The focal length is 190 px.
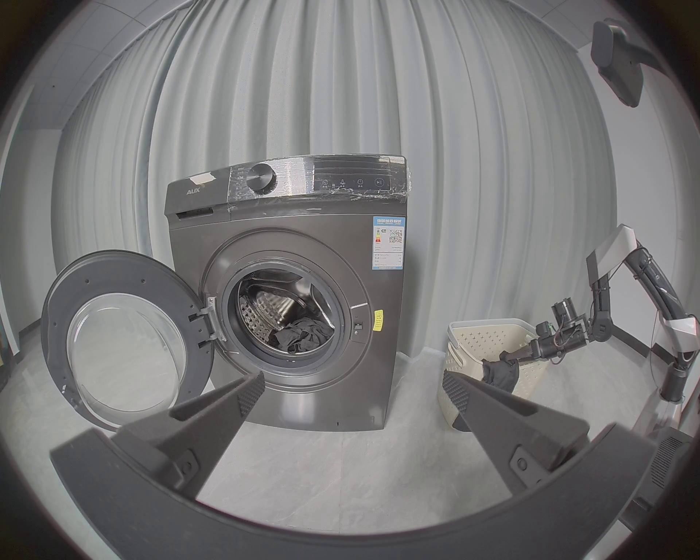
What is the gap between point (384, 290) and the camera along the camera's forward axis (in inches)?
16.18

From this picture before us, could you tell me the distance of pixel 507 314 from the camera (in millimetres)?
900

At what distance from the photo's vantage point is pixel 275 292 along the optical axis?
739 mm

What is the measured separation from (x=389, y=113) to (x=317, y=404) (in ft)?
3.744

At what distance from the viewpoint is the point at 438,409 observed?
63.7 centimetres

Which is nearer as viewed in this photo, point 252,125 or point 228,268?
point 228,268

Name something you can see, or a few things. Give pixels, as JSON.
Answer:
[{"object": "open door", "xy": [124, 334]}]

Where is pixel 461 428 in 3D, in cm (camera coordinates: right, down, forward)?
(36.4, 48.8, 45.6)

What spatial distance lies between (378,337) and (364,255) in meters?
0.202

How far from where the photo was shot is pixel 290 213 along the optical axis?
361 millimetres

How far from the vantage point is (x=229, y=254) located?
15.59 inches

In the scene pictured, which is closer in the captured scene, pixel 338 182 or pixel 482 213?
pixel 338 182

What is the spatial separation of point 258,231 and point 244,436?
0.720 metres

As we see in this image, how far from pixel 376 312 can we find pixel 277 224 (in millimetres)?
288

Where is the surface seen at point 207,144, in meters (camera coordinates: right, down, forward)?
(-0.668, -0.634, 0.635)

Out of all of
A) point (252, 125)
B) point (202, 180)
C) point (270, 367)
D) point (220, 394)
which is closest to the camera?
point (220, 394)

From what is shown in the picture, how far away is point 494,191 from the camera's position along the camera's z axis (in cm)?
71.7

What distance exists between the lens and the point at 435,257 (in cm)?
85.3
